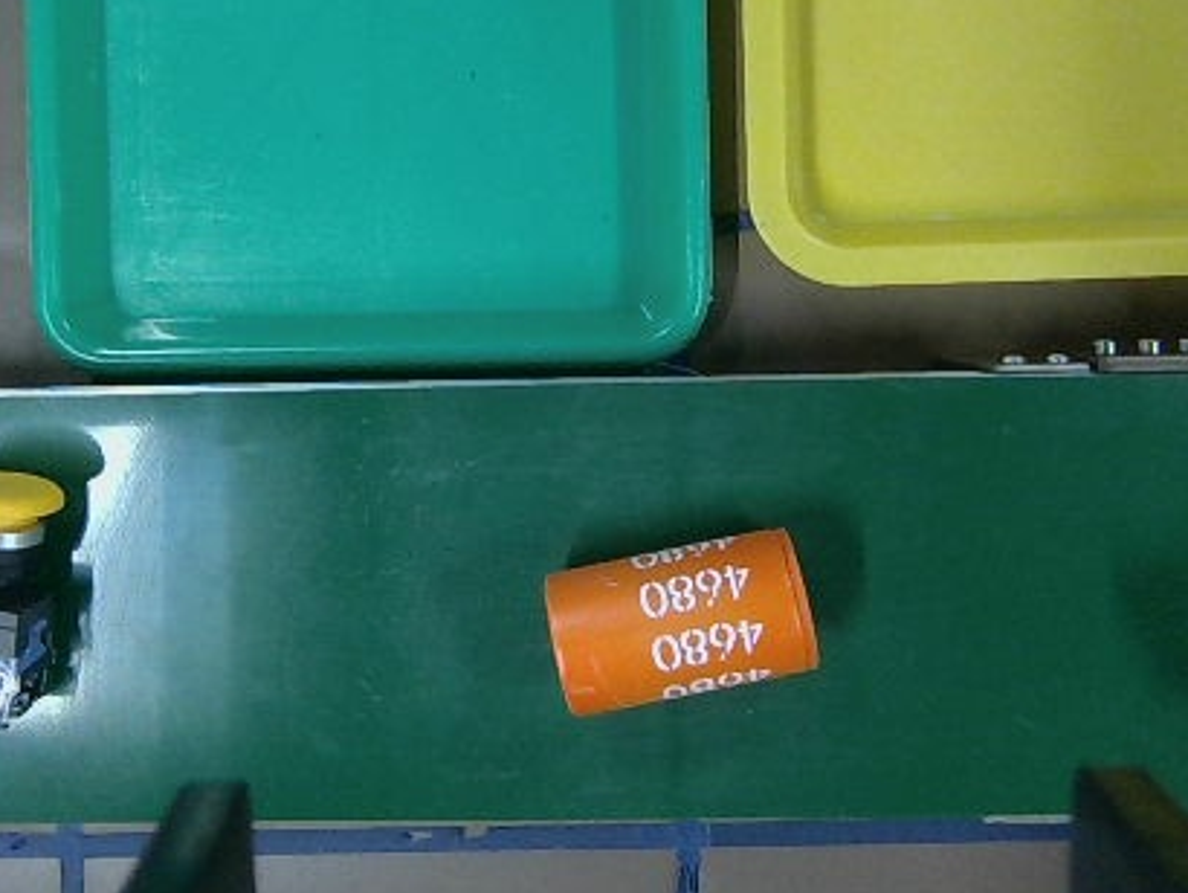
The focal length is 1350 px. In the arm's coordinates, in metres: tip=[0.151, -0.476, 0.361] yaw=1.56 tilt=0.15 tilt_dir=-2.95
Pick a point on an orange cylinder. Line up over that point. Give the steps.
Orange cylinder: at (711, 616)
Where the gripper would land: (620, 518)
Error right in the image: about 0.027 m
Error up in the image: about -0.029 m
Image right, in the arm's axes = (cos(yaw), sin(yaw)) = (cos(1.56), sin(1.56)) = (0.011, 1.000)
Image up, in the arm's axes = (-sin(yaw), cos(yaw)) = (-1.000, 0.011)
Move = error right * image right + error up * image up = 0.027 * (0.011, 1.000) + (-0.029) * (-1.000, 0.011) = (0.029, 0.027) m
New position = tip + move = (0.151, -0.476) + (0.029, 0.027) = (0.180, -0.449) m
Length of the move = sqrt(0.029^2 + 0.027^2) = 0.040 m
Lined up before the move (within 0.02 m)? 0.040 >= 0.02, so no
